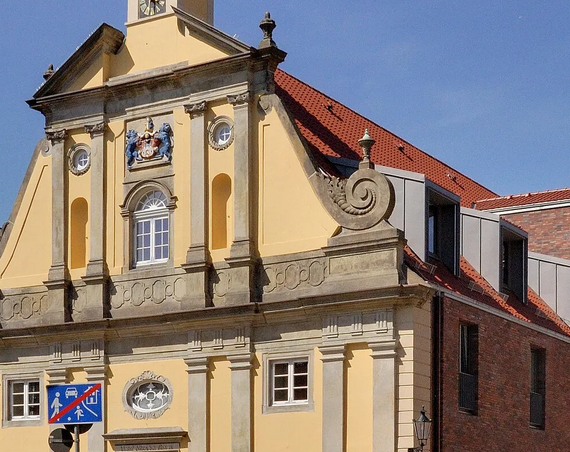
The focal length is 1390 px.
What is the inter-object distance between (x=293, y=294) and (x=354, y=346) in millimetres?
2095

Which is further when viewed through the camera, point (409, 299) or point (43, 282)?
point (43, 282)

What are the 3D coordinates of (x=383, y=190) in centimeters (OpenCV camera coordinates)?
(223, -81, 3169)

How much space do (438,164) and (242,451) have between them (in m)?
16.6

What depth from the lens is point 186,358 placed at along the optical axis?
3368 centimetres

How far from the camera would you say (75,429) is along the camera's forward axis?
23385 millimetres

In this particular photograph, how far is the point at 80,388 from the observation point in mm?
21137

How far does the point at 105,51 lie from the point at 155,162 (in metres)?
3.51

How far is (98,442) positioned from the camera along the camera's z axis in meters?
35.0

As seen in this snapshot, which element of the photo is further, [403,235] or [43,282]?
[43,282]

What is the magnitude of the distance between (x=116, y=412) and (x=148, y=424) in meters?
1.08

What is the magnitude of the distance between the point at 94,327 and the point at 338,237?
23.4 ft

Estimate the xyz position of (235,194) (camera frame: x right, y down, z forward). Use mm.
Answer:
(-1207, -765, 33652)

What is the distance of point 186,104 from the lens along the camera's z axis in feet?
115

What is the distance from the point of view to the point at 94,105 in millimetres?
36668

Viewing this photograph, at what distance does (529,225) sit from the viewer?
147 ft

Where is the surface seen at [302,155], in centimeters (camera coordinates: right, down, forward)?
(41, -168, 3327)

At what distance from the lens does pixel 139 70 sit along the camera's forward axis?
119 feet

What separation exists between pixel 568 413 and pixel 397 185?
922 centimetres

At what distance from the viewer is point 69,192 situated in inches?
1457

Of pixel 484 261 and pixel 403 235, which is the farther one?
pixel 484 261
